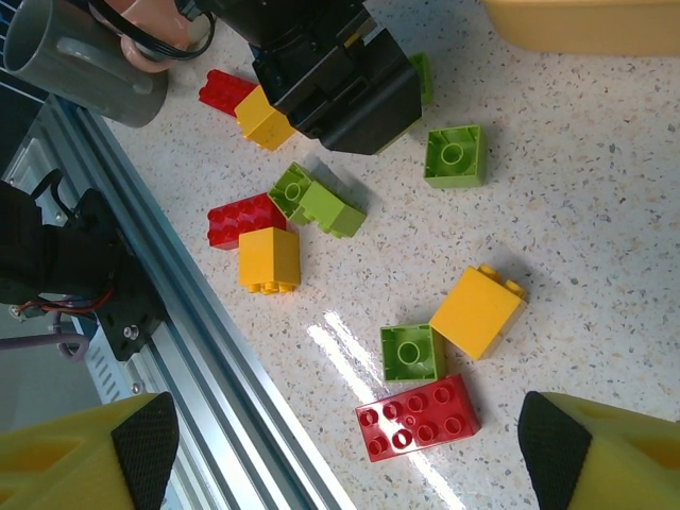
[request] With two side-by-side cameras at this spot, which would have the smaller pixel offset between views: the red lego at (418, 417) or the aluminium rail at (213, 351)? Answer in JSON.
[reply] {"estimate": "the aluminium rail"}
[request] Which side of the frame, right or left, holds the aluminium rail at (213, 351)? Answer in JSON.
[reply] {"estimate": "left"}
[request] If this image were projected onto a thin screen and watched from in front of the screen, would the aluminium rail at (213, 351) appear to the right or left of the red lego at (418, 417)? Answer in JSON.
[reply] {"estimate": "left"}
